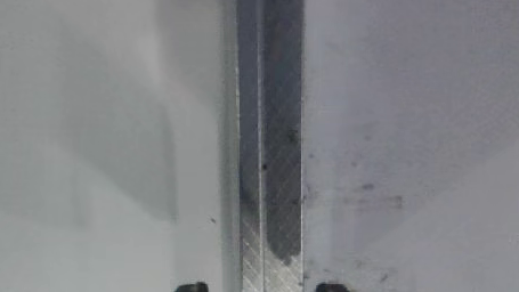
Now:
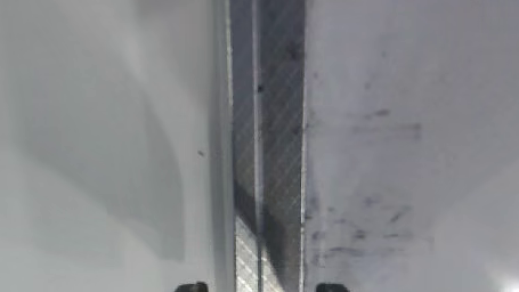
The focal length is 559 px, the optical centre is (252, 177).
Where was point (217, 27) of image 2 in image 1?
[228, 116]
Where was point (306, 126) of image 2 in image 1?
[303, 198]
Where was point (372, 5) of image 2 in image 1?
[357, 98]
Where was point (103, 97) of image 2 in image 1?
[132, 173]
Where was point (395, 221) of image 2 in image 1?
[384, 282]
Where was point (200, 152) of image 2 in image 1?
[212, 219]
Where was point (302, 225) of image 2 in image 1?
[302, 284]
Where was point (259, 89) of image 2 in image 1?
[263, 167]
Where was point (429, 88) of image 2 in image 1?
[408, 166]
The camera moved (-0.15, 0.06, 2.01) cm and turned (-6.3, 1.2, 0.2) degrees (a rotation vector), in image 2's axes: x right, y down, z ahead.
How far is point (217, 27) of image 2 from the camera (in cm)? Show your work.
Same point in image 1: (228, 116)
Lens distortion: small
Without the rotation = (228, 116) rotated by (6.3, -1.2, -0.2) degrees = (215, 53)
Parallax in y = 53 − 27 = 26 px
Pixels from centre = 53 − 177 = -124 px
Depth = (focal length × move down − pixels from centre × move ahead) ÷ parallax = (559 × 0.06 − (-124) × 2.01) ÷ 26 = (33.54 − (-249.24)) ÷ 26 = 282.78 ÷ 26 = 10.9 cm
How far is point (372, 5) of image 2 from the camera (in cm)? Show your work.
Same point in image 1: (357, 98)
Lens distortion: small
Without the rotation = (357, 98) rotated by (6.3, -1.2, -0.2) degrees = (347, 34)
Parallax in y = 34 − 5 = 29 px
Pixels from centre = 34 − 177 = -143 px
Depth = (focal length × move down − pixels from centre × move ahead) ÷ parallax = (559 × 0.06 − (-143) × 2.01) ÷ 29 = (33.54 − (-287.43)) ÷ 29 = 320.97 ÷ 29 = 11.1 cm
